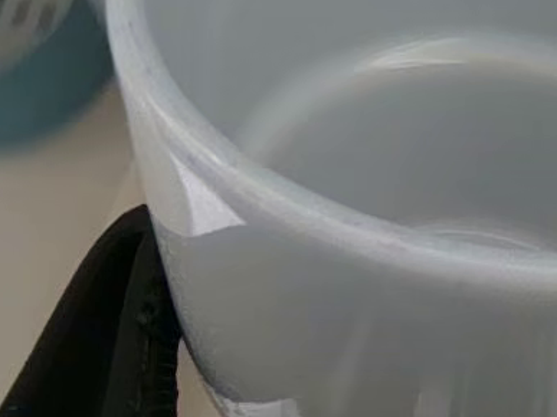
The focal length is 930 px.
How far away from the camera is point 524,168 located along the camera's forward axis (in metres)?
0.130

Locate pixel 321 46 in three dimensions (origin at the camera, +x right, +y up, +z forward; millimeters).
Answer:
(6, 22, 129)

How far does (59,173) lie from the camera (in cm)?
45.2

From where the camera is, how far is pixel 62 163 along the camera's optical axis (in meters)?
0.455

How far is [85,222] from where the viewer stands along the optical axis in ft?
1.418

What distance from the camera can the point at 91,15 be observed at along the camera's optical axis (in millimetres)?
448

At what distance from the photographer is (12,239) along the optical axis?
0.437 meters

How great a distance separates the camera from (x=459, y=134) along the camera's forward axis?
0.433ft

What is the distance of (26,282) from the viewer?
0.422 m

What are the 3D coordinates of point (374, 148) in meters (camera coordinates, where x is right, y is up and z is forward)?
(0.014, 0.008, 0.132)

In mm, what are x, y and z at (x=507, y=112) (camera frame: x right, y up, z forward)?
(33, 14, 131)

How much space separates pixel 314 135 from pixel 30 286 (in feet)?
1.029

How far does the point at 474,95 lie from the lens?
0.133 m
